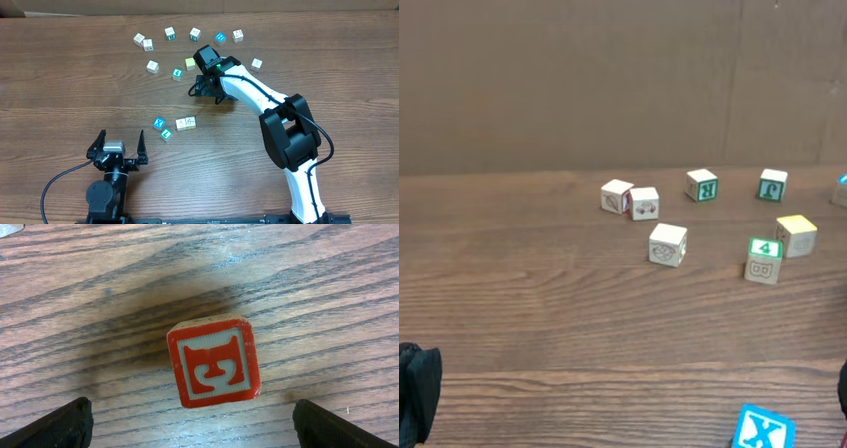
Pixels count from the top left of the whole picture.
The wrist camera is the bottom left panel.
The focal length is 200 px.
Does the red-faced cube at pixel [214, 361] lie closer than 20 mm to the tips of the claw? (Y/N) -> N
